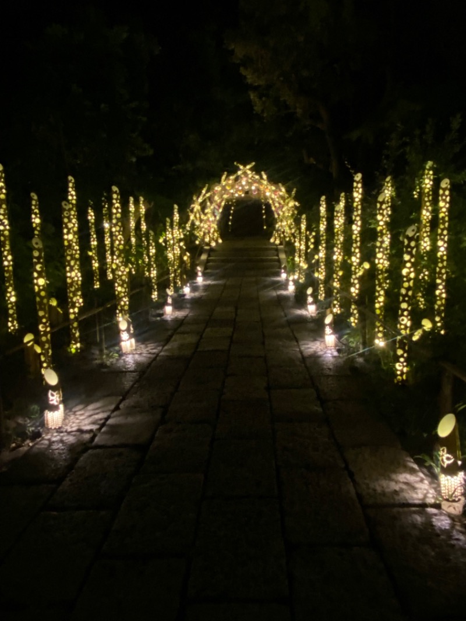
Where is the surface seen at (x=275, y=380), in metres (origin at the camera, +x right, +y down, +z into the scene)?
(0.44, 0.73, 5.66)

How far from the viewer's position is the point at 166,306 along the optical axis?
408 inches

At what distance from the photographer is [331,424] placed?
4324 mm

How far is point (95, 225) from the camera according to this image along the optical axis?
10.1 meters

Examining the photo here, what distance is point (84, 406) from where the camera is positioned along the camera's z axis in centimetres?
491

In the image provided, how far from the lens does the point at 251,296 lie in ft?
42.6

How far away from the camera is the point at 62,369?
20.2ft

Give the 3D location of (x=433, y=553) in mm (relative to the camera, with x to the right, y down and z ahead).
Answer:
(968, 1174, 2602)

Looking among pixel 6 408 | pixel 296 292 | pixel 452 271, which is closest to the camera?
pixel 6 408

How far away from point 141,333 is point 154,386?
3173 millimetres

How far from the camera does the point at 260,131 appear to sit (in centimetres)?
1878

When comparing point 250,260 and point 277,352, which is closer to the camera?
point 277,352

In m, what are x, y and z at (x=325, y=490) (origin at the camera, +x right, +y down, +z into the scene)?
(0.56, 1.08, 3.24)

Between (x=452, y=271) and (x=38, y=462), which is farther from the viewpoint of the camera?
(x=452, y=271)

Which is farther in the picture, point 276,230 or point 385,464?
point 276,230

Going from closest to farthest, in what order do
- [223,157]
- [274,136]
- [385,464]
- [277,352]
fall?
[385,464], [277,352], [274,136], [223,157]

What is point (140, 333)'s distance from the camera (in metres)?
8.59

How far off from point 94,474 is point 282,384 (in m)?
2.44

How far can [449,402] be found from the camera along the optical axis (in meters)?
3.43

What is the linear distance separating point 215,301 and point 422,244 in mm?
6888

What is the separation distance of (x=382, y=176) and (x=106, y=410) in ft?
24.2

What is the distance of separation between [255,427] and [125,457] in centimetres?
107

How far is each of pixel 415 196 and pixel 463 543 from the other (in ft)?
16.8
